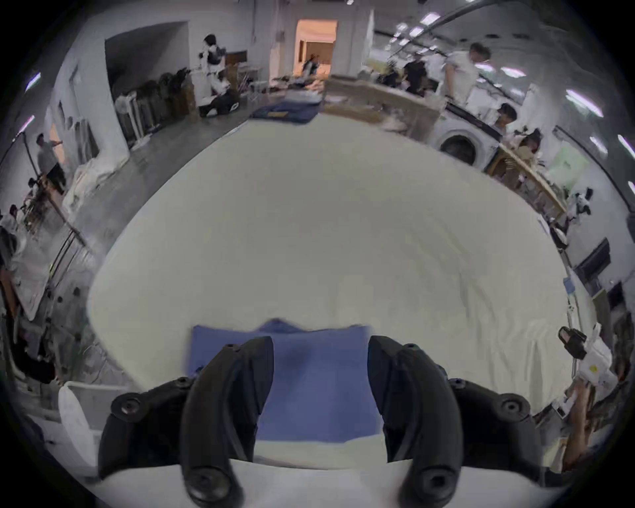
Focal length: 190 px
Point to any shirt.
(319, 385)
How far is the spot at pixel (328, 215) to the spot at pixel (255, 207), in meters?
0.146
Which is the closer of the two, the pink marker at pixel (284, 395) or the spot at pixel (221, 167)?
no pink marker in this image
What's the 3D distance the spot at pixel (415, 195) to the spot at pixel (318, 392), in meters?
0.492
